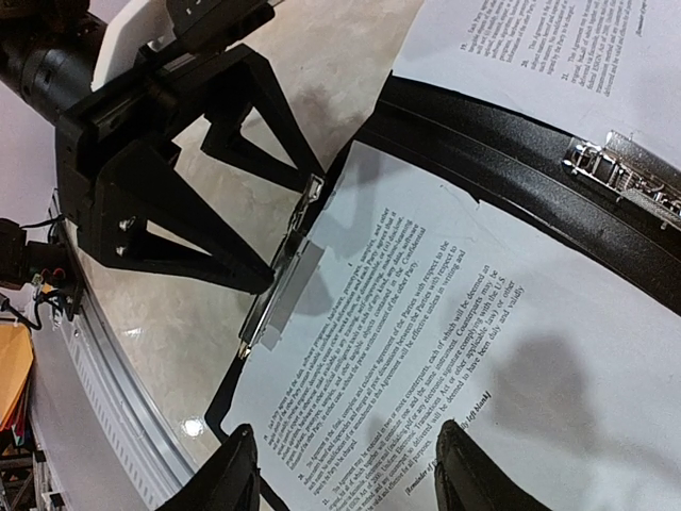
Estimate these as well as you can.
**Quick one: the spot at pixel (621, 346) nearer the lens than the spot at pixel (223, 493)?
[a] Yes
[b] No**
b

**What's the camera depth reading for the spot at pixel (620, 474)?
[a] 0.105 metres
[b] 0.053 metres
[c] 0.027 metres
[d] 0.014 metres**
a

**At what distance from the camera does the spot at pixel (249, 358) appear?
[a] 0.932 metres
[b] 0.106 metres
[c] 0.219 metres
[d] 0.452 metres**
c

